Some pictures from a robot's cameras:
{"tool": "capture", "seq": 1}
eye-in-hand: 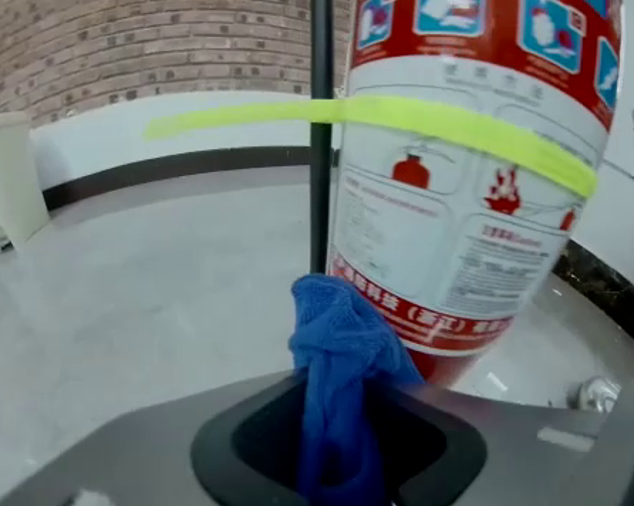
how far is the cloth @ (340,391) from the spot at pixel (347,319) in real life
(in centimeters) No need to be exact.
4 cm

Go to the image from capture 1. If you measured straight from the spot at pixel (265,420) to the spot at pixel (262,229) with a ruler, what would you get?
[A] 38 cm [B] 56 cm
[A] 38 cm

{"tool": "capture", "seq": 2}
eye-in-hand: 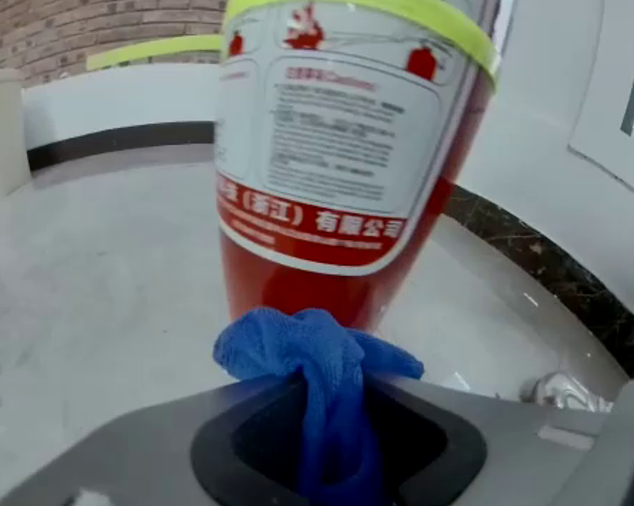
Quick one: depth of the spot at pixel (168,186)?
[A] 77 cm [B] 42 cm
[B] 42 cm

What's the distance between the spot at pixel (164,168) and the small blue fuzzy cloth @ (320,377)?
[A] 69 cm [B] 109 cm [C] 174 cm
[A] 69 cm

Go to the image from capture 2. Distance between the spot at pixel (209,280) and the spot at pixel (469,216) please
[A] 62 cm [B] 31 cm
[A] 62 cm

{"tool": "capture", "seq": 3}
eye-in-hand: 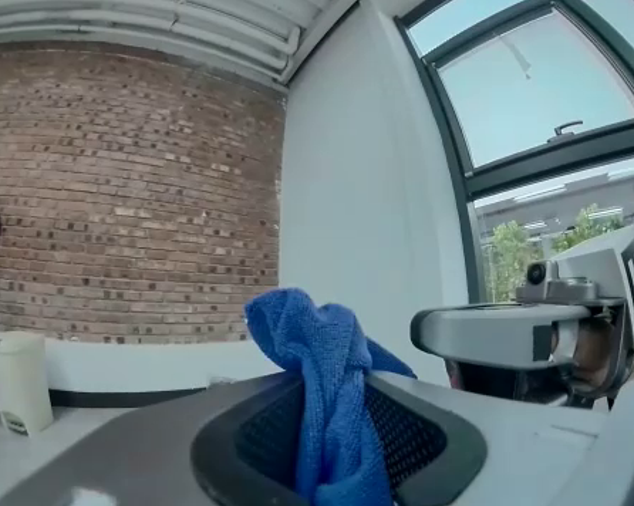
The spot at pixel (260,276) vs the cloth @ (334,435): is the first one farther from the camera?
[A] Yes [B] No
[A] Yes

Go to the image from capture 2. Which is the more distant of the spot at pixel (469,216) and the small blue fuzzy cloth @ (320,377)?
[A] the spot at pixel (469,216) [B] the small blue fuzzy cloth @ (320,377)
[A] the spot at pixel (469,216)

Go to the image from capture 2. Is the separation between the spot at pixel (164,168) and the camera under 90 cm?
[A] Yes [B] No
[A] Yes

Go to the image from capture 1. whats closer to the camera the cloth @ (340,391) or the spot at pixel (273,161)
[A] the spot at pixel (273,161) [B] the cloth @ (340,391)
[B] the cloth @ (340,391)

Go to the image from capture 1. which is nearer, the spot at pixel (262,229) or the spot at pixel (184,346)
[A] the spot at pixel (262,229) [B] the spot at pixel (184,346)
[B] the spot at pixel (184,346)

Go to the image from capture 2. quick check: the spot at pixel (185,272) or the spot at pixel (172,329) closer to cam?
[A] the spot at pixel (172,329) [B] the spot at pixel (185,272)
[A] the spot at pixel (172,329)

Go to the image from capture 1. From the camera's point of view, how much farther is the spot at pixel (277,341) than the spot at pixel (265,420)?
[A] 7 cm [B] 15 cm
[B] 15 cm

